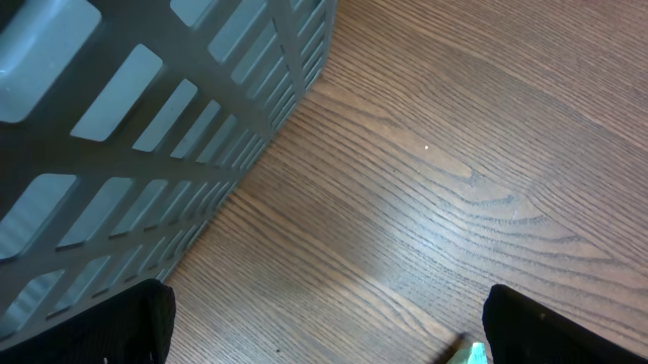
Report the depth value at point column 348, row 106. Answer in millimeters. About 288 mm from the camera.
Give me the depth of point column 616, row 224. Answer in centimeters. 26.9 cm from the camera.
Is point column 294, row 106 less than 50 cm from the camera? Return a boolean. True
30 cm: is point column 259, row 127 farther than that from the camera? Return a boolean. False
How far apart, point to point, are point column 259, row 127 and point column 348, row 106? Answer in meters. Around 0.095 m, point to point.
